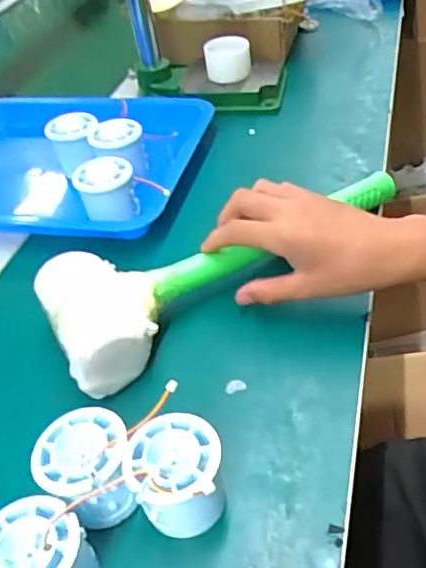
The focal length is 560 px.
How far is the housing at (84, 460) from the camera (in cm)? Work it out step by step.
Edge pixels: (86, 406), (86, 528)
Actual size ≈ 7.5 cm
Size in pixels = 528 − 406 = 122 px
Distance from the camera = focal length × actual size / size in pixels = 560 × 7.5 / 122 = 34.4 cm
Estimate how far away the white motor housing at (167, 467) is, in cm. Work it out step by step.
Edge pixels: (176, 412), (176, 538)
Actual size ≈ 7.6 cm
Size in pixels = 538 − 412 = 126 px
Distance from the camera = focal length × actual size / size in pixels = 560 × 7.6 / 126 = 33.8 cm
